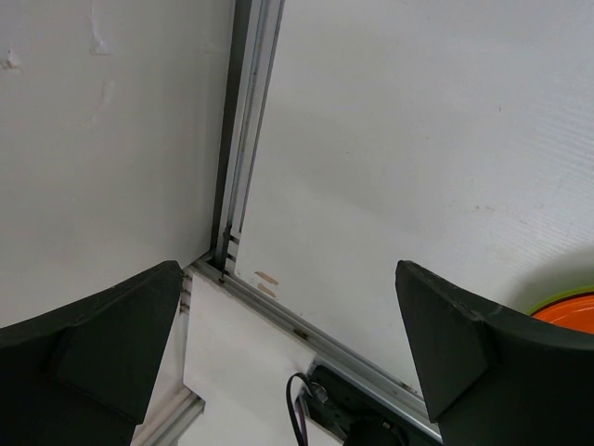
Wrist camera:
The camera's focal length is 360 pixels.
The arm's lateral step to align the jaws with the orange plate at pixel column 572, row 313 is nineteen centimetres to the right.
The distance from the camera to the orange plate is twenty-four centimetres.
